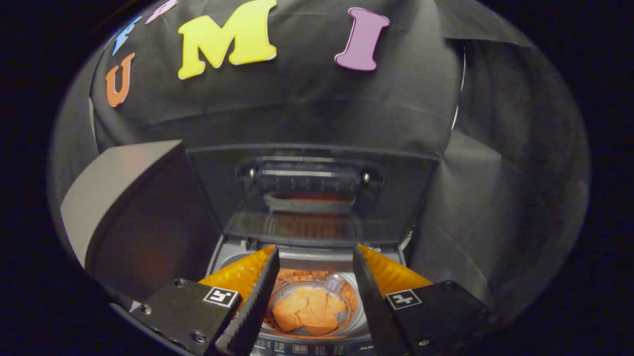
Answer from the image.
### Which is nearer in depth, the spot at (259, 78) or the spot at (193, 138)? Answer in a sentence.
Comparing the spot at (259, 78) and the spot at (193, 138), the smaller distance from the camera belongs to the spot at (259, 78).

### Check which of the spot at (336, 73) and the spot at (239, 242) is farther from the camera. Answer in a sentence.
Measured from the camera, the farther of the spot at (336, 73) and the spot at (239, 242) is the spot at (336, 73).

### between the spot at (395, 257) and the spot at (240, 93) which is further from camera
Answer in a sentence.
Looking at the spot at (395, 257) and the spot at (240, 93), the one further back is the spot at (240, 93).

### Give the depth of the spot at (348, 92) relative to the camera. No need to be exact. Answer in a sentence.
Judging by eye, the spot at (348, 92) is 527 mm from the camera.

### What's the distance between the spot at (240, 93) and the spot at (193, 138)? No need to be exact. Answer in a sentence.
The Euclidean distance from the spot at (240, 93) to the spot at (193, 138) measures 277 mm.

